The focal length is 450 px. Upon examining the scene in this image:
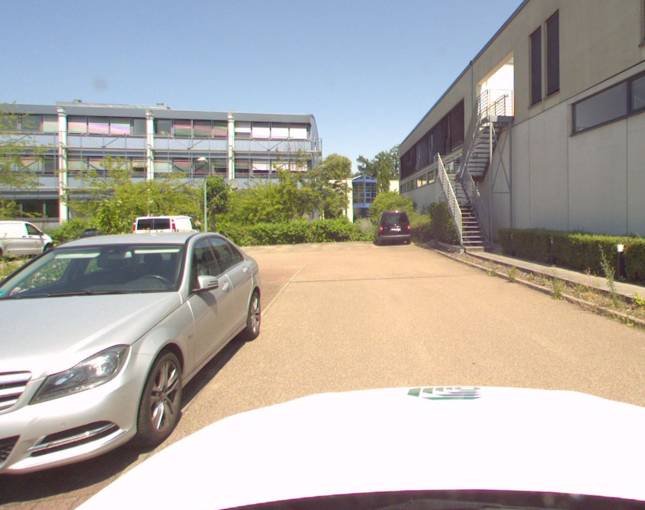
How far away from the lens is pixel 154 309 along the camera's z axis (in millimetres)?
3869

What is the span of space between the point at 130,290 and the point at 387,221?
65.4 feet

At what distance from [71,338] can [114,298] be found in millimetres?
745

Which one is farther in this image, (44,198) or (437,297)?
(44,198)

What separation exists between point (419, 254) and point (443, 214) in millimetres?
2266

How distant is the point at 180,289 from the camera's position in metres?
4.30

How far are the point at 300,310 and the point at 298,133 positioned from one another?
3289 centimetres

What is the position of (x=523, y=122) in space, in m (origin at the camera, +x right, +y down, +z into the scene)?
(7.48, -4.86, 15.24)

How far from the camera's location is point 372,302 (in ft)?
27.9

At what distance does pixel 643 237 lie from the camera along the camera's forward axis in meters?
8.62

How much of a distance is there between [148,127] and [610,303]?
3867cm

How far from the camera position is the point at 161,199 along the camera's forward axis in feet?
107

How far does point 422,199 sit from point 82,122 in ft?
88.7

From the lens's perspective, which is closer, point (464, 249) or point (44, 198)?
point (464, 249)

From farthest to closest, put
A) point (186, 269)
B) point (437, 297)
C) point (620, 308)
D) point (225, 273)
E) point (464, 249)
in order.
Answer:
point (464, 249) → point (437, 297) → point (620, 308) → point (225, 273) → point (186, 269)

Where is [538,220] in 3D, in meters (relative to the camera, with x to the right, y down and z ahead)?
(7.52, -1.12, 14.34)

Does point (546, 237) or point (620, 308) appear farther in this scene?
point (546, 237)

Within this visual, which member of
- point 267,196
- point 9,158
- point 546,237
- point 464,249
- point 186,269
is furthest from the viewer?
point 9,158

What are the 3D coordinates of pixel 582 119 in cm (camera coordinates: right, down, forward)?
(774, -397, 1175)

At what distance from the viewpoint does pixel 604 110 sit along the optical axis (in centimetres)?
1168

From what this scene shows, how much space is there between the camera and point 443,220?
19066 mm

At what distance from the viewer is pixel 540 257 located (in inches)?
467

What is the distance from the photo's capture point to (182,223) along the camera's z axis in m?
24.3
